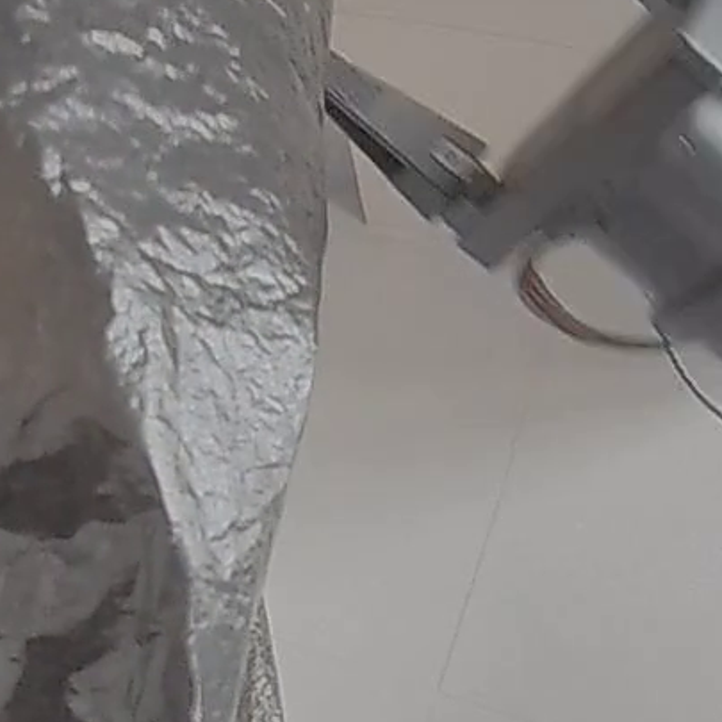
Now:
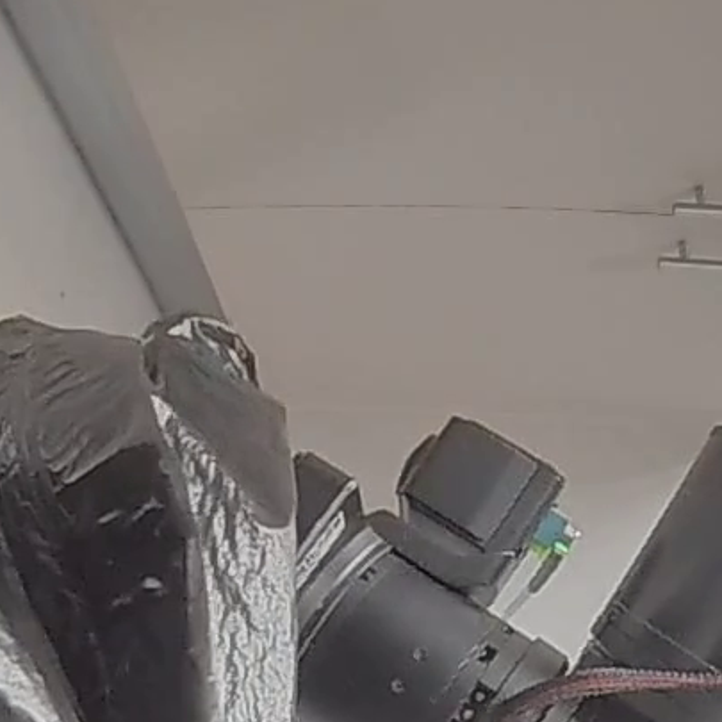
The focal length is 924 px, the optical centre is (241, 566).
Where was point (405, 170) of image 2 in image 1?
[540, 5]
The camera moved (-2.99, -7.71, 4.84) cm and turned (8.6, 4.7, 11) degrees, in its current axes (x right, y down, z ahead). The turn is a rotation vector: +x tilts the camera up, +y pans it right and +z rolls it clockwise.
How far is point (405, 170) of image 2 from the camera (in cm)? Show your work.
Same point in image 1: (540, 5)
Lens distortion: too large to triangulate
Depth ≈ 78.1 cm
